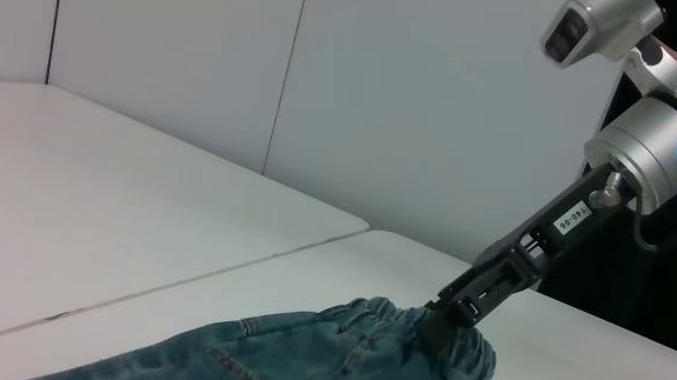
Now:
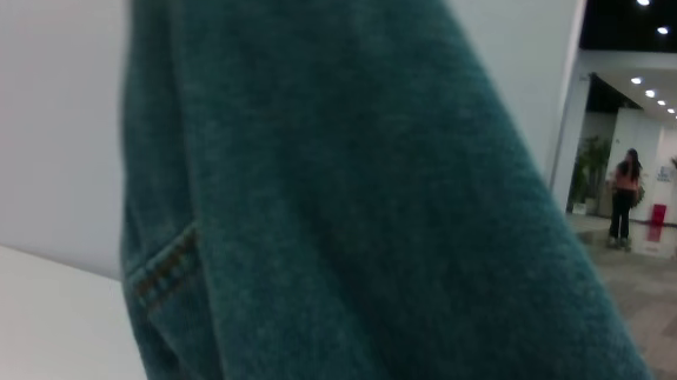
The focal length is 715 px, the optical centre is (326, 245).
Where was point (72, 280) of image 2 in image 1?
[155, 139]
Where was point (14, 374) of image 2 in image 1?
[162, 224]
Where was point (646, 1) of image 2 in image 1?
out of view
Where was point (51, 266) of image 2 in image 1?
[129, 121]
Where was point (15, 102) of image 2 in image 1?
out of view
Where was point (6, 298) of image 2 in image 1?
[112, 150]
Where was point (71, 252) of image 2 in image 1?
[148, 111]
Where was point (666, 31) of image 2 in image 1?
out of view
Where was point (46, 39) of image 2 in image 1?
out of view
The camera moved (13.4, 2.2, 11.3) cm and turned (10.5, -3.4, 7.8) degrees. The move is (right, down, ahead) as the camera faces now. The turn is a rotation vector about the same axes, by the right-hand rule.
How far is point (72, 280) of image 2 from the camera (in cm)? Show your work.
Same point in image 1: (155, 139)
Lens distortion: small
Without the rotation = (155, 139) rotated by (-10.5, 3.4, -7.8) degrees = (197, 292)
Parallax in x = 197 − 72 = 125 px
Pixels from centre = 197 − 326 = -129 px
Depth = (focal length × move right − pixels from centre × move ahead) / parallax = (715 × 13.4 − (-129) × 11.3) / 125 = (9581 − (-1457.7)) / 125 = 11038.7 / 125 = 88.3 cm
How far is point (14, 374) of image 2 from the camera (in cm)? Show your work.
Same point in image 1: (162, 224)
Lens distortion: small
Without the rotation = (162, 224) rotated by (-10.5, 3.4, -7.8) degrees = (212, 375)
Parallax in x = 212 − 14 = 198 px
Pixels from centre = 212 − 326 = -114 px
Depth = (focal length × move right − pixels from centre × move ahead) / parallax = (715 × 13.4 − (-114) × 11.3) / 198 = (9581 − (-1288.2)) / 198 = 10869.2 / 198 = 54.9 cm
